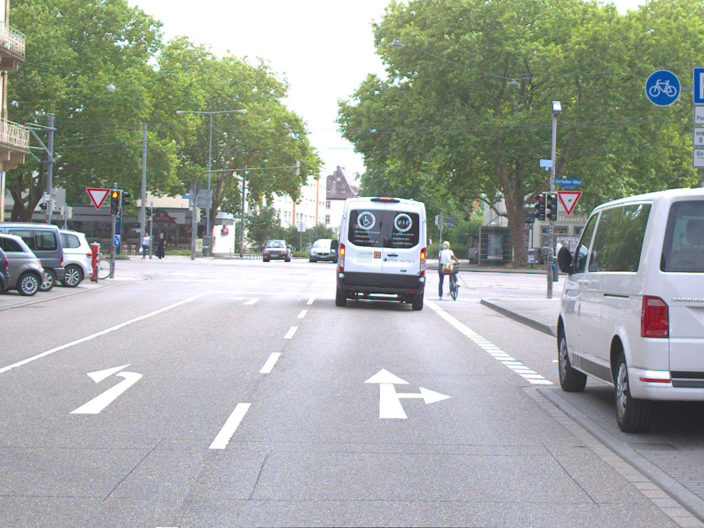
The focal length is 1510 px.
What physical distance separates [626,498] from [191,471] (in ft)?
9.45

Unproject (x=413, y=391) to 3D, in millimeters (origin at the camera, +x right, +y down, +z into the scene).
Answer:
(628, 1290, 15360)

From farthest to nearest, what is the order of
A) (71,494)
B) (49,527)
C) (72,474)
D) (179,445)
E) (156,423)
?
(156,423) > (179,445) > (72,474) > (71,494) > (49,527)

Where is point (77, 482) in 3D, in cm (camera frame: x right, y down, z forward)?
(-174, 138, 957)

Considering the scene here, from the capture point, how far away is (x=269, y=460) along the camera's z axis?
10.6 meters

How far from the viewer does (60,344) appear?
2151 cm

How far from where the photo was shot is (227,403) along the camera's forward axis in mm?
13941

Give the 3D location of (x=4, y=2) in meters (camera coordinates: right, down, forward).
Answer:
(-13.53, -10.09, 58.74)

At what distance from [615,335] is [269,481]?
4388mm

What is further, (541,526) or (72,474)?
(72,474)

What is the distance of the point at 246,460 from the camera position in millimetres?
10573

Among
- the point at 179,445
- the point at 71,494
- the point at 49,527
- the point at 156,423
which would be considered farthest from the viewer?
the point at 156,423

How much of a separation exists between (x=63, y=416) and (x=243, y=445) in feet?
7.54

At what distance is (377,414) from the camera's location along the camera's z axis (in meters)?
13.4

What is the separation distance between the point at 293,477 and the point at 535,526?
2080mm

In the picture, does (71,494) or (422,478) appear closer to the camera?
(71,494)

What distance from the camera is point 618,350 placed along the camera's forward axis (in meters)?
12.8

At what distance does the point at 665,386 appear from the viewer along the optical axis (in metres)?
11.3

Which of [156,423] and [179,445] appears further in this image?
[156,423]

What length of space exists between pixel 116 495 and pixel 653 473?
3.64 metres

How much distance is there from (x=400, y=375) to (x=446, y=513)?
28.5ft

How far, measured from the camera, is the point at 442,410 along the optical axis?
1377 cm

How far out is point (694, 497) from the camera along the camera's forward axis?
914cm
